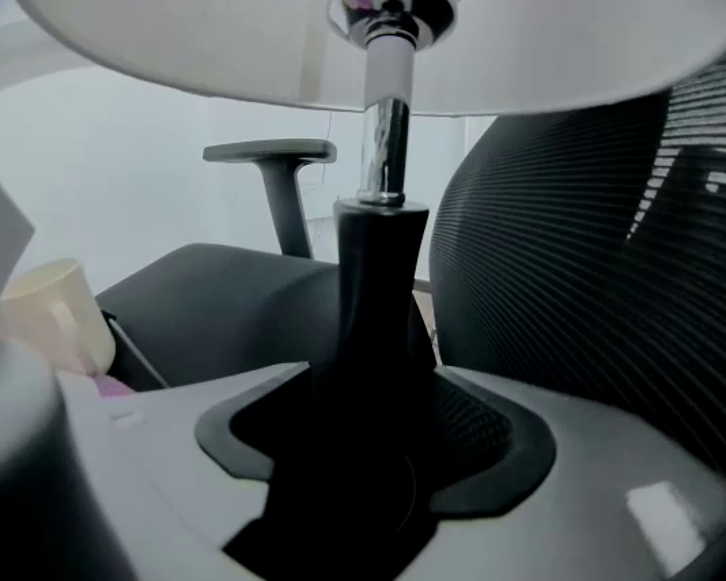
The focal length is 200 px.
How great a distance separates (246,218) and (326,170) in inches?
20.49

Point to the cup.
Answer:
(53,312)

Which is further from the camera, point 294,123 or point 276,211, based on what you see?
point 294,123

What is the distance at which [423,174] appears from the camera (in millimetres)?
870

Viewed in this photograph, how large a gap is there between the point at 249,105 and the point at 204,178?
40.6cm

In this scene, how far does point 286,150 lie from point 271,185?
0.213 feet

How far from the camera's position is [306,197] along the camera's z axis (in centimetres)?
102.1

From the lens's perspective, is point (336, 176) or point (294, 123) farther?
point (336, 176)

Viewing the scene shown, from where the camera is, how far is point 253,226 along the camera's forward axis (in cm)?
88.3

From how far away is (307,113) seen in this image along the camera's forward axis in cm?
83.8

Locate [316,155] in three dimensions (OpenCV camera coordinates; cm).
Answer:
(-6.5, -18.0, 23.9)

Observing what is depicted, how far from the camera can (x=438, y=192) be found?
2.905ft

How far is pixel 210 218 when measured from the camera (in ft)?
2.450

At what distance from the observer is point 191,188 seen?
0.656 metres

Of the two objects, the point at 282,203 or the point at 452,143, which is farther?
the point at 452,143

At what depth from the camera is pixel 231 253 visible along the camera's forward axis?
295 millimetres

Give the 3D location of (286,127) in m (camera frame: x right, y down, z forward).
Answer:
(-0.397, -0.804, 0.809)

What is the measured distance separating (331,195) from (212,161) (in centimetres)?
90.3
